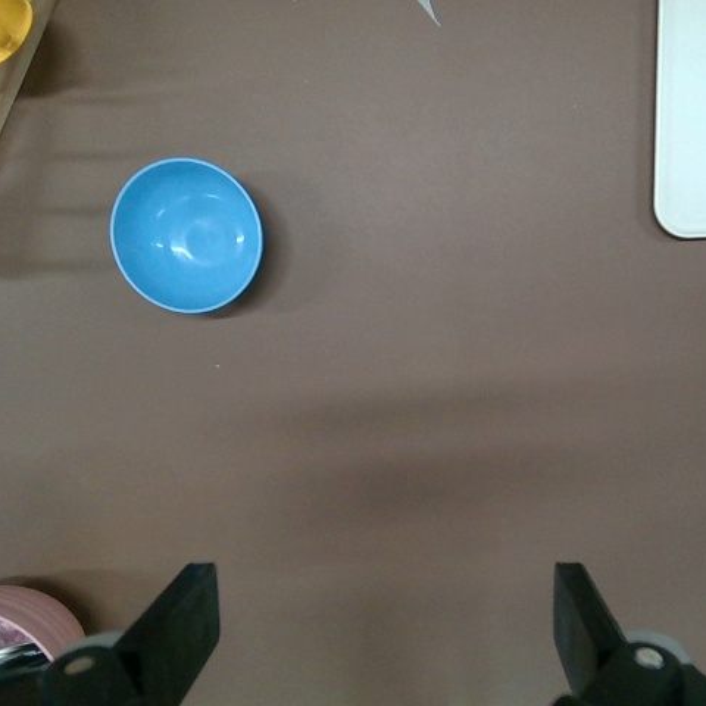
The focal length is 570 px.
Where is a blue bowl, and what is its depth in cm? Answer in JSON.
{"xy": [186, 221], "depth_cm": 53.7}
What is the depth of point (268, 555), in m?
0.60
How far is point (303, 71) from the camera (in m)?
0.53
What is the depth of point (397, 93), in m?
0.53
